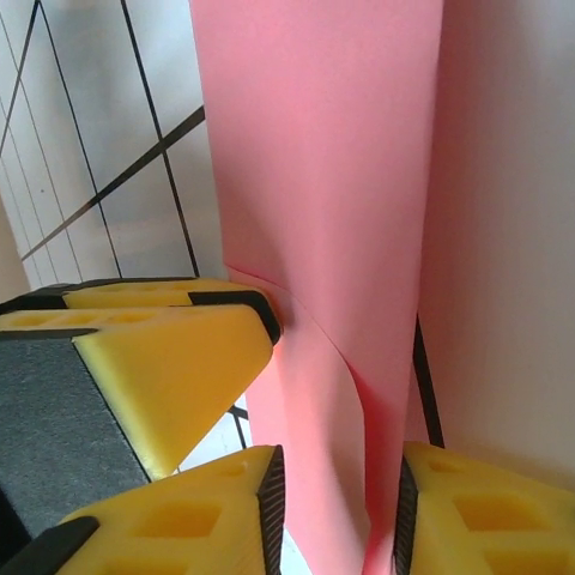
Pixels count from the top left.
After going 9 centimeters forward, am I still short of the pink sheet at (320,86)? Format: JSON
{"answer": false}
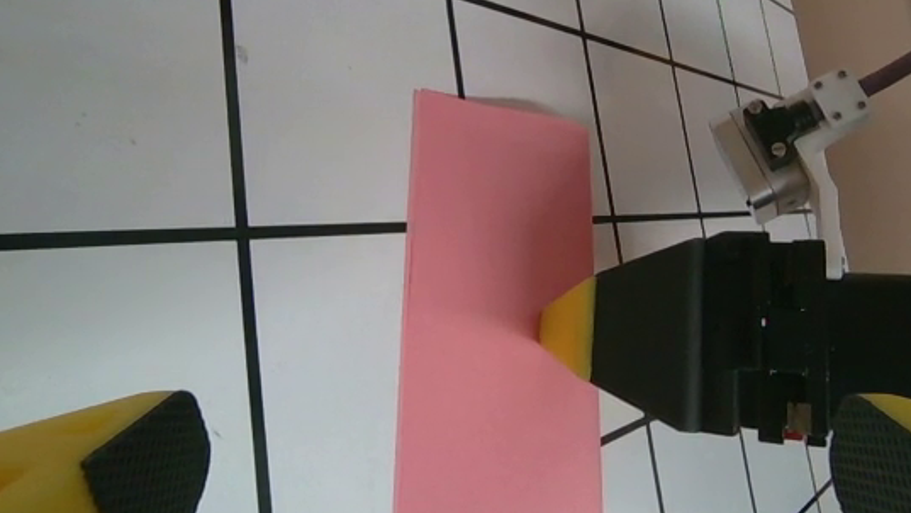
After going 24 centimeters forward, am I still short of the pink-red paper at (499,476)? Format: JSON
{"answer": false}
